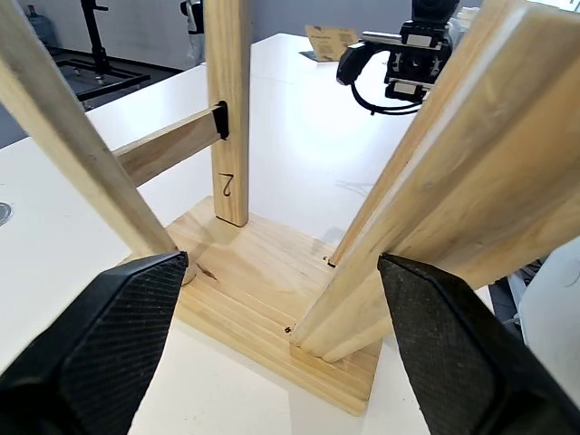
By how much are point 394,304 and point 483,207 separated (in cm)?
3.7

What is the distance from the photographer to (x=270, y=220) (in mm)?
336

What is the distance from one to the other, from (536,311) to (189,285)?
0.29 meters

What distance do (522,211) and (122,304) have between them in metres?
0.10

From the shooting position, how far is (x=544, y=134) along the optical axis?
0.06m

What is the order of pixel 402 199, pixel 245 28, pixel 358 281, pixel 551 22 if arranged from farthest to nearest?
pixel 245 28 → pixel 358 281 → pixel 402 199 → pixel 551 22

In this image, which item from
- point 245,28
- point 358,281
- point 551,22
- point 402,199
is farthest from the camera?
point 245,28

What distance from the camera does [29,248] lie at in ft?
0.94

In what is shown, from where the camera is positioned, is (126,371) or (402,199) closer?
(126,371)

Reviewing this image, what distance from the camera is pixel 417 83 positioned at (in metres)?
0.26

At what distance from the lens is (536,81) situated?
2.42 inches

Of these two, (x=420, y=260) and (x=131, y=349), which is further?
(x=420, y=260)

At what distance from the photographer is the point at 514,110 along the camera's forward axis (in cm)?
6.3

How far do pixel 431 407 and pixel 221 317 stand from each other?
193 mm

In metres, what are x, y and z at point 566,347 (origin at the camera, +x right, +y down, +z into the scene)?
(0.181, 0.072, 0.178)

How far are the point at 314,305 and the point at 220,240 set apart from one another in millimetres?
161

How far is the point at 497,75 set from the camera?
63mm

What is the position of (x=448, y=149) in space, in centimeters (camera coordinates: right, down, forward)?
(4.1, -2.3, 7.1)

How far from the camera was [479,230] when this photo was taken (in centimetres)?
8.2

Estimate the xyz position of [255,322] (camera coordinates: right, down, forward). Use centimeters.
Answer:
(-3.0, 7.2, 23.3)

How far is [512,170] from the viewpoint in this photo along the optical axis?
0.07 metres

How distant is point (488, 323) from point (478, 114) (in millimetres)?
48

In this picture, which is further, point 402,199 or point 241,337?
point 241,337
